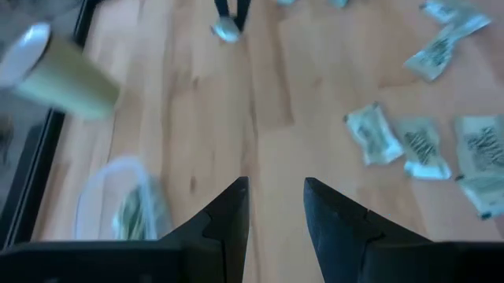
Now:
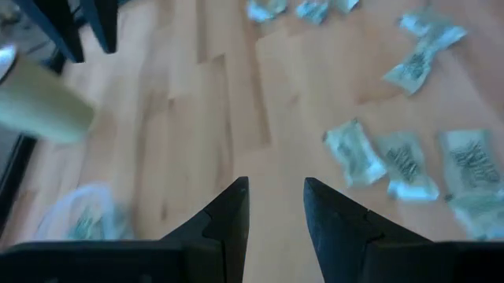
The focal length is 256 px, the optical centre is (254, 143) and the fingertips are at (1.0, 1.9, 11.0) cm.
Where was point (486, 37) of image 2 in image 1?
out of view
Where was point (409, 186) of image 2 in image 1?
[424, 167]
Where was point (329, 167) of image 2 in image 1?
[349, 147]
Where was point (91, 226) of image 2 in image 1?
[128, 197]
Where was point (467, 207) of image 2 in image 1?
[476, 187]
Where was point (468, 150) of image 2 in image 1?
[481, 136]
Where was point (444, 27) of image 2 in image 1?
[468, 14]
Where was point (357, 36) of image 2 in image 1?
[381, 21]
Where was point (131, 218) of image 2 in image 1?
[162, 191]
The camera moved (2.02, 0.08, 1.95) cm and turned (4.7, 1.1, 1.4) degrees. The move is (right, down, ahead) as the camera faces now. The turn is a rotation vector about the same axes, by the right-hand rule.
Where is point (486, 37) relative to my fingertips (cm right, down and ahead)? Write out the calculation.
Same point in image 1: out of view, so can't triangulate
Depth by eye ≈ 22.0 cm
Right of the camera ≈ 20.2 cm
Down from the camera ≈ -9.3 cm
Offset = (right, down, depth) − fingertips = (20.2, -9.3, 22.0) − (1.0, 1.9, 11.0) = (19.2, -11.2, 11.0) cm
Between the fingers? no
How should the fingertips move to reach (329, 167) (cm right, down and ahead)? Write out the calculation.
Same point in image 1: (349, 147)
Lens distortion: small
Corrected for the turn = (349, 147) rotated by (-4.7, -1.1, -1.4) degrees = (344, 166)
Parallax in x = 344 − 329 = 15 px
Pixels from centre = 344 − 254 = 90 px
Depth = (focal length × move right − pixels from centre × move ahead) / parallax = (256 × 2.02 − 90 × 1.95) / 15 = (517.12 − 175.5) / 15 = 341.62 / 15 = 22.8 cm
Right of the camera = (x − centre x) × depth / focal length = (329 − 254) × 22.8 / 256 = 6.7 cm
Down from the camera = (y − centre y) × depth / focal length = (167 − 143) × 22.8 / 256 = 2.1 cm
Offset = (right, down, depth) − fingertips = (6.7, 2.1, 22.8) − (1.0, 1.9, 11.0) = (5.7, 0.2, 11.8) cm
Between the fingers? no
